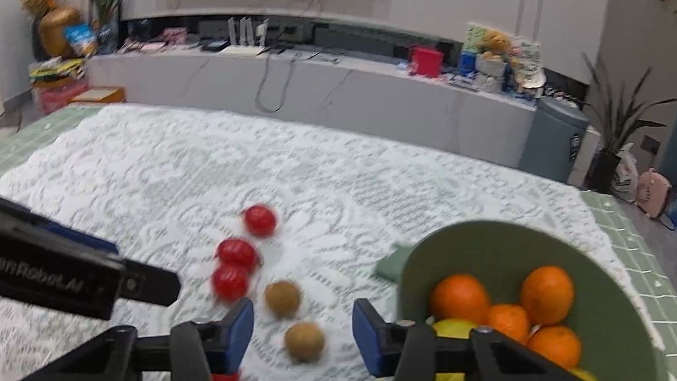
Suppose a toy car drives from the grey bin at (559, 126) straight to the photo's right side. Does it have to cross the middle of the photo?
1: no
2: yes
1

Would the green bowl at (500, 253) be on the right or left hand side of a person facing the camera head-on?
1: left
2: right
1

